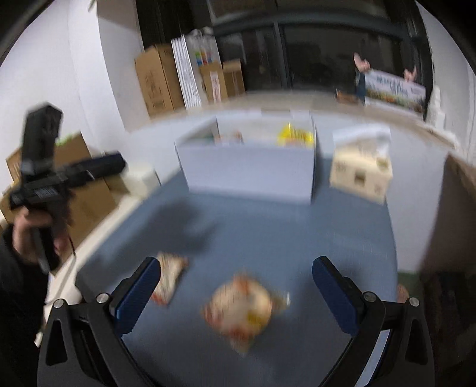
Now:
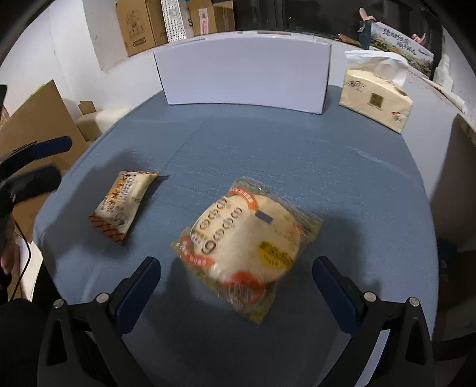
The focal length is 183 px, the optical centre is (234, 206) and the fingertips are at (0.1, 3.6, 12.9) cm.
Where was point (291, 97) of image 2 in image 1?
[285, 192]
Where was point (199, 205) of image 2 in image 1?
[215, 285]
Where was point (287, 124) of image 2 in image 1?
[280, 218]
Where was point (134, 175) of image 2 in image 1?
[170, 257]
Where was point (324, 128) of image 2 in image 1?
[309, 219]
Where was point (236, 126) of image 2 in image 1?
[241, 221]
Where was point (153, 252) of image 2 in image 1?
[187, 314]
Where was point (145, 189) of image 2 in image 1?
[179, 270]
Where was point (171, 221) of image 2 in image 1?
[198, 295]
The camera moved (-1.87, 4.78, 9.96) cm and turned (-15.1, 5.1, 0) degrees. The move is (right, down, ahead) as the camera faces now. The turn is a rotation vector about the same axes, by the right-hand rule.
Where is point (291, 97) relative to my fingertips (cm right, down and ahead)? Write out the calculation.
In image 1: (285, 192)
Lens distortion: too large to triangulate
Depth ≈ 23.4 cm
Right of the camera ≈ 8.7 cm
Down from the camera ≈ -16.6 cm
From the fingertips = (right, down, depth) − fingertips = (8.7, -16.6, 23.4) − (0.1, 3.6, 12.9) = (8.6, -20.2, 10.5) cm
Between the fingers? no
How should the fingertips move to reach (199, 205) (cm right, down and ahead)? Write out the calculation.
In image 1: (215, 285)
Lens distortion: too large to triangulate
Depth ≈ 16.1 cm
Right of the camera = (x − centre x) × depth / focal length = (199 − 234) × 16.1 / 183 = -3.1 cm
Down from the camera = (y − centre y) × depth / focal length = (205 − 206) × 16.1 / 183 = -0.1 cm
From the fingertips = (right, down, depth) − fingertips = (-3.1, -0.1, 16.1) − (0.1, 3.6, 12.9) = (-3.2, -3.7, 3.2) cm
Between the fingers? no
